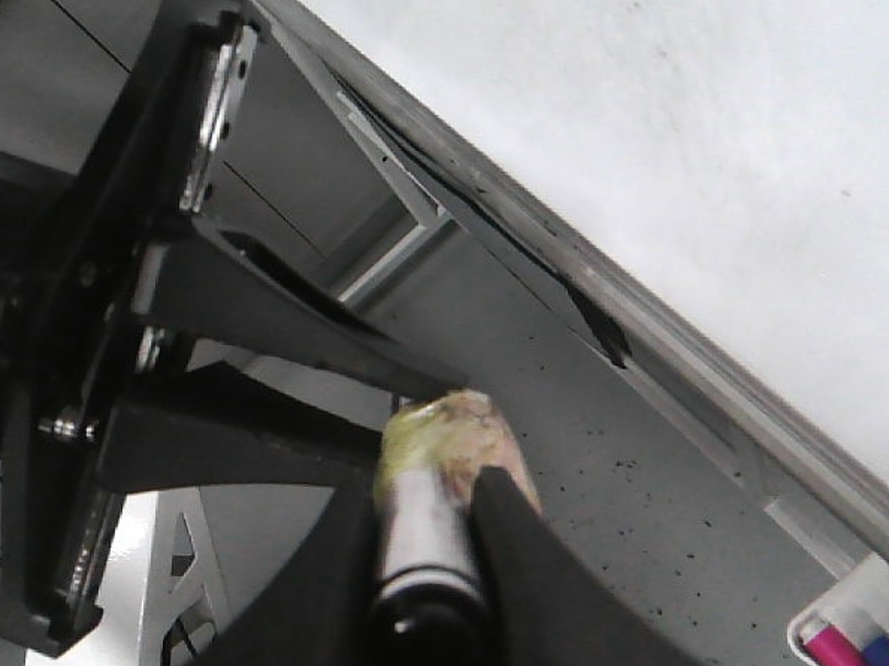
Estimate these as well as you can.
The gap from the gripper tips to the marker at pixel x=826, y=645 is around 32 centimetres.
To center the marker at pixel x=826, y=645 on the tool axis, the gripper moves 19 centimetres to the right and 19 centimetres down.
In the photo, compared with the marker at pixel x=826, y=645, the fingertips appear higher.
